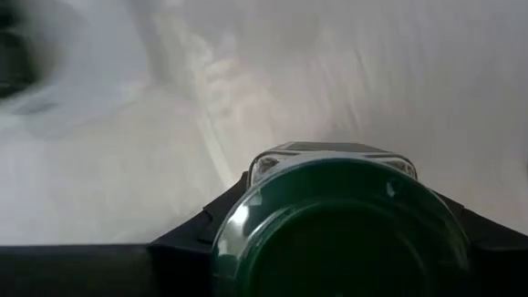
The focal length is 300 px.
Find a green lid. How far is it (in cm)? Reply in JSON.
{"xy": [339, 230], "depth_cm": 5.9}
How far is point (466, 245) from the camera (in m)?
0.058
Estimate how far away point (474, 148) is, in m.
0.196
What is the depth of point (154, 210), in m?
0.220
